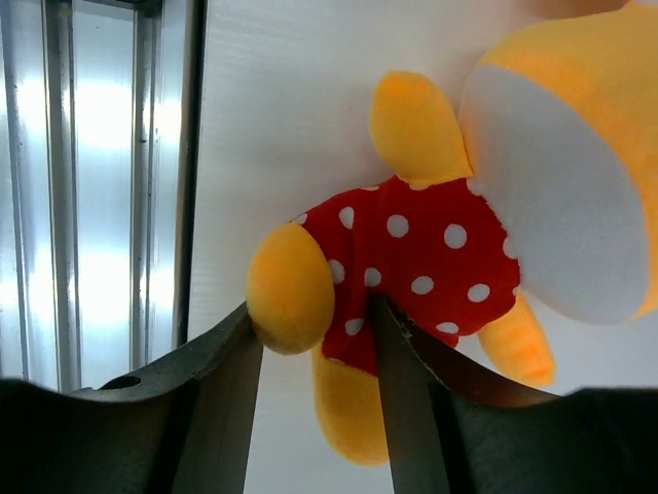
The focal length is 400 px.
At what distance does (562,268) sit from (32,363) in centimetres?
21.3

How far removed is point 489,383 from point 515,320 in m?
0.090

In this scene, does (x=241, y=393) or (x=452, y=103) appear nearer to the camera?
(x=241, y=393)

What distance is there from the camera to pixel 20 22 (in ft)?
0.463

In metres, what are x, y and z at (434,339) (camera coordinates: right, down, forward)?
(0.027, 0.023, 0.103)

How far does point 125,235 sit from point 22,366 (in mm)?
75

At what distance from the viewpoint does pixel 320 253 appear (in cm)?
12.8

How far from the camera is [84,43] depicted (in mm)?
146

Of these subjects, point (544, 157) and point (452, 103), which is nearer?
point (544, 157)

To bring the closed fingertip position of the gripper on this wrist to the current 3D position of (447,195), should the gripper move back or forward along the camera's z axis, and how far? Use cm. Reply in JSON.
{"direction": "back", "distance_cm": 1.9}

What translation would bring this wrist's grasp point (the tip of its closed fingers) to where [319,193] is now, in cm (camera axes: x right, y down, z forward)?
(-0.1, -4.5, 2.9)

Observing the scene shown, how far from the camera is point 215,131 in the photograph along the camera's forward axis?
0.162 metres

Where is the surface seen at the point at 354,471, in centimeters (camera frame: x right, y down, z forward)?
(1.4, 12.4, 22.5)

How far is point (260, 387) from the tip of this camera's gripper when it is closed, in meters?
0.075

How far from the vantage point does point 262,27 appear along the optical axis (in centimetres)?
15.5

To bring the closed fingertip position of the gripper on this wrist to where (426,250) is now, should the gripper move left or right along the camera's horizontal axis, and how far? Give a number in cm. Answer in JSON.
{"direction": "right", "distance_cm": 3.6}

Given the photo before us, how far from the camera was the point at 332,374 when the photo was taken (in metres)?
0.147

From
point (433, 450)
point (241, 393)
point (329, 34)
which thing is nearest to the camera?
point (433, 450)

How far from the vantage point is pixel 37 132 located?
15.0cm

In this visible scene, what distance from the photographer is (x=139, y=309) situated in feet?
0.577

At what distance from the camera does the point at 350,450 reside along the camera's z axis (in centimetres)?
15.1

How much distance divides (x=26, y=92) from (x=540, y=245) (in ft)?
0.618

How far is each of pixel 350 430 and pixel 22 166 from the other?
0.160 metres

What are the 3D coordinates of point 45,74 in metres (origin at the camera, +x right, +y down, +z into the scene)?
(-0.104, -0.065, 0.146)

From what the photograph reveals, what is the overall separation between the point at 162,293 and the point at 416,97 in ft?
0.430

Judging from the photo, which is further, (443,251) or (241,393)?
(443,251)

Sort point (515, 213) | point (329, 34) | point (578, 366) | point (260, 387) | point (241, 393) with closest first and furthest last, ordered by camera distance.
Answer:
point (241, 393)
point (515, 213)
point (329, 34)
point (260, 387)
point (578, 366)
